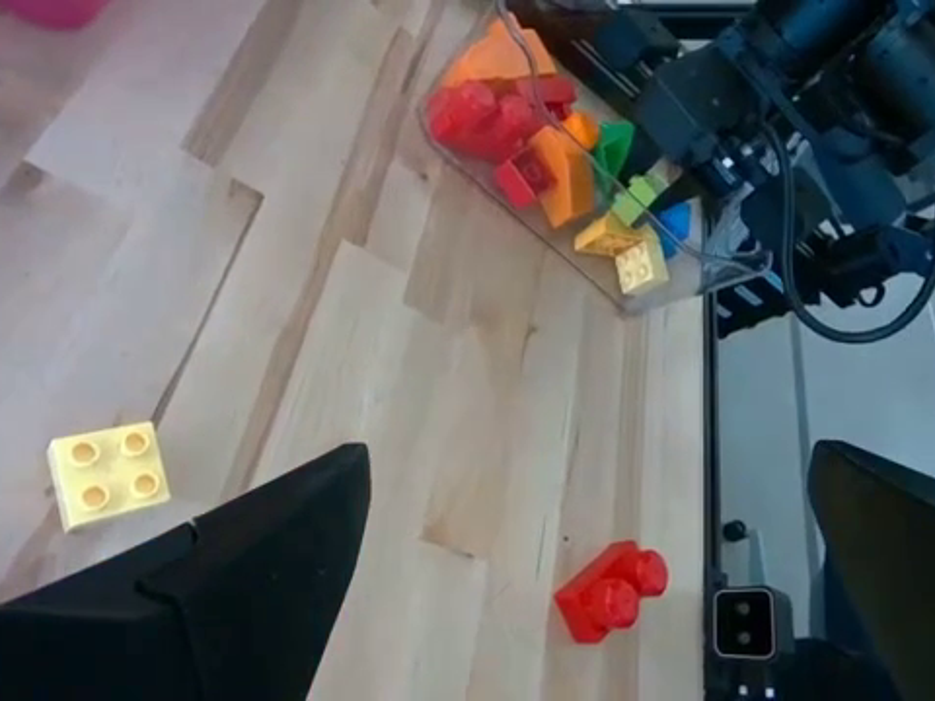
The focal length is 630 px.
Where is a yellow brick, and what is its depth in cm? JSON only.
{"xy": [110, 479], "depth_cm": 22.6}
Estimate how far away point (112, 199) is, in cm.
27.4
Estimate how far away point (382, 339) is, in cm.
34.3
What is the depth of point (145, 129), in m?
0.29
